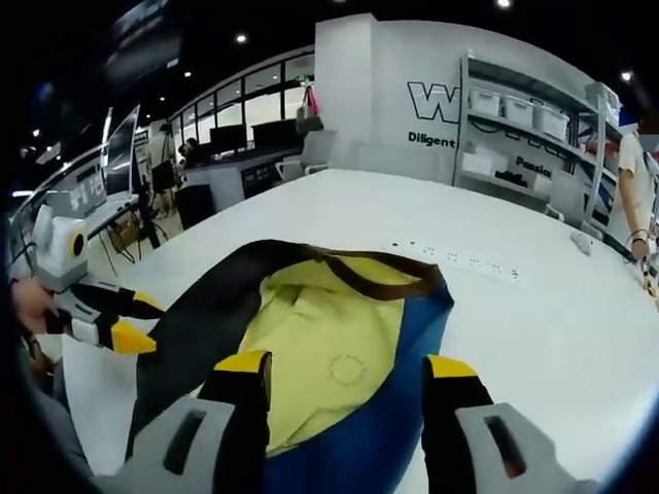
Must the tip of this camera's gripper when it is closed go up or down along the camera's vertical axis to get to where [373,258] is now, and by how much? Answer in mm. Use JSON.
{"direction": "up", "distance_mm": 54}

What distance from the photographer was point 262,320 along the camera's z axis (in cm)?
21.9

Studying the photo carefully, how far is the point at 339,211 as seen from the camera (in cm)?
49.8

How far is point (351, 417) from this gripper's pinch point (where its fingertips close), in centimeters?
6.4

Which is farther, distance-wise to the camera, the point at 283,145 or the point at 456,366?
the point at 283,145

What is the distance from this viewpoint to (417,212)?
499 millimetres

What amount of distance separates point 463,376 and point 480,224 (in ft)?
1.607

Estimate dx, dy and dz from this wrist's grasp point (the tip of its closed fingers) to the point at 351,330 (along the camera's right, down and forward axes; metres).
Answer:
(-0.002, 0.019, 0.085)

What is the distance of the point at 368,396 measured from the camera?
0.497ft

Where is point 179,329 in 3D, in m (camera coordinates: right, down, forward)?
(-0.170, 0.076, 0.172)

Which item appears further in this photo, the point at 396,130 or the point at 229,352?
the point at 396,130

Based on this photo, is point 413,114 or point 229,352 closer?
point 229,352

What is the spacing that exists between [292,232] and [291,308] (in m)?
0.205

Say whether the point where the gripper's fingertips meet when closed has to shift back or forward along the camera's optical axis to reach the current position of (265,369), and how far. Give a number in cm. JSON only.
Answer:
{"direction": "back", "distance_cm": 3.7}

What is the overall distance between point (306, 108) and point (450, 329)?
254.3 centimetres

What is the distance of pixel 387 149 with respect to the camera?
2.973ft

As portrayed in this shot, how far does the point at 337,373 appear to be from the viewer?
172 mm

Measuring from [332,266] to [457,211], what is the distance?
44.2 centimetres

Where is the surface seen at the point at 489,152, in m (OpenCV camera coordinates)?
(1.366, -0.970, 1.501)

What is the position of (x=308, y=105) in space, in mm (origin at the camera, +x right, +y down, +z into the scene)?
(-377, -1695, 1974)

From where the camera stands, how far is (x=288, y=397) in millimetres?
149

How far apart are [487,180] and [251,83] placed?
13.396 ft

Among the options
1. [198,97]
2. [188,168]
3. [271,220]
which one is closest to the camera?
[271,220]

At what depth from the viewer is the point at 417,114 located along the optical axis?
1903 mm

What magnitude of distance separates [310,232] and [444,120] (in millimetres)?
2309

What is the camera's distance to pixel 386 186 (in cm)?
70.0

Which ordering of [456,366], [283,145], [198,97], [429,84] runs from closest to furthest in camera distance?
1. [456,366]
2. [429,84]
3. [283,145]
4. [198,97]
